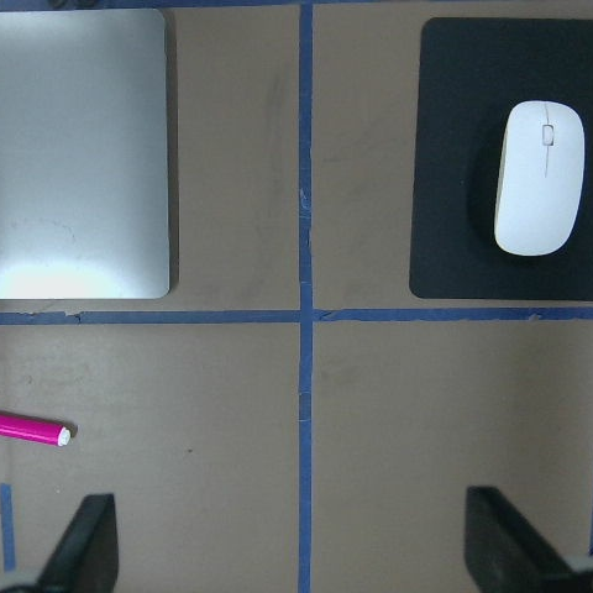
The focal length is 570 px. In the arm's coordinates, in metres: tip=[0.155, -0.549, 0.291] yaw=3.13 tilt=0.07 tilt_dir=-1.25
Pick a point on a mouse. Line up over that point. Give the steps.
Mouse: at (542, 157)
Where the gripper would land: (270, 353)
Error right in the picture ≈ 0.194 m
Error up in the picture ≈ 0.142 m
Picture right, in the arm's axes = (cos(yaw), sin(yaw)) = (cos(3.13), sin(3.13)) = (-1.000, 0.012)
Picture up, in the arm's axes = (-sin(yaw), cos(yaw)) = (-0.012, -1.000)
Move = error right * picture right + error up * picture up = 0.194 * (-1.000, 0.012) + 0.142 * (-0.012, -1.000) = (-0.196, -0.140) m
New position = tip + move = (0.155, -0.549) + (-0.196, -0.140) = (-0.041, -0.689) m
Length of the move = sqrt((-0.196)^2 + (-0.140)^2) = 0.241 m
Already lined up (within 0.02 m)? 0.241 >= 0.02, so no
